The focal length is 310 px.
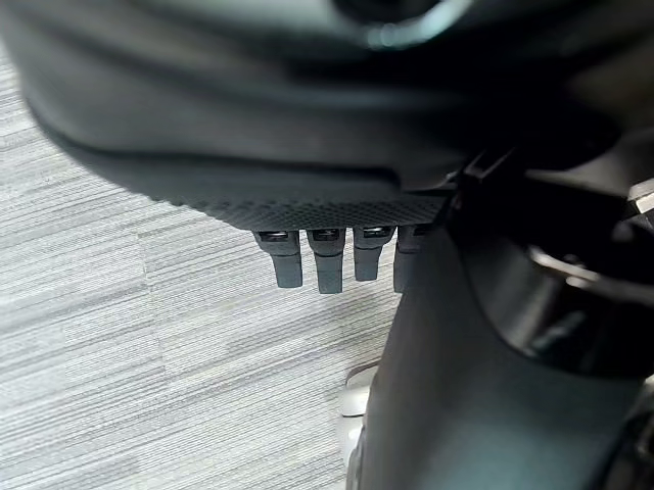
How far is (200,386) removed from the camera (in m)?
0.510

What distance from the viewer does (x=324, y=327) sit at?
54.1cm

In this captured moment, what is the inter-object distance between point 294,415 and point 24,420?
17.00 inches

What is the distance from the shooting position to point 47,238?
0.549 meters

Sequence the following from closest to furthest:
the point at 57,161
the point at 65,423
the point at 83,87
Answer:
the point at 83,87
the point at 65,423
the point at 57,161

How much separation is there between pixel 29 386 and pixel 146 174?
690 millimetres

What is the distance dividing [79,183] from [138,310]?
27.2cm

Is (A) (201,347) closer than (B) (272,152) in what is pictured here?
No

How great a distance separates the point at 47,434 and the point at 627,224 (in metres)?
0.730

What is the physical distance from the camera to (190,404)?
0.504 metres

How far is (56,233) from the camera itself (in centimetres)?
55.2

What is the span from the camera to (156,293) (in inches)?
21.16

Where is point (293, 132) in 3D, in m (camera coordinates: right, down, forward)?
(-0.007, -0.019, 0.046)

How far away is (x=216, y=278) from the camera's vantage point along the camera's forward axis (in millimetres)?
549

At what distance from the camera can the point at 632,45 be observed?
0.040m

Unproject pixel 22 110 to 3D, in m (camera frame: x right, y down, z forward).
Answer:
(-0.630, -0.293, 0.601)

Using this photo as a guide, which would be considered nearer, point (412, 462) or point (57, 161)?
point (412, 462)

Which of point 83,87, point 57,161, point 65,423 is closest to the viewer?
point 83,87

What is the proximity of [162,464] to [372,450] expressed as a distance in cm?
57.5

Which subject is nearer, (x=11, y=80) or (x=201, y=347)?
(x=201, y=347)

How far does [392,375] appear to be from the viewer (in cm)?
6.5

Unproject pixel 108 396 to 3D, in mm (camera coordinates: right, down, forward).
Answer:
(-376, 223, 501)

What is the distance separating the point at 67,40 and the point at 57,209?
71.7cm
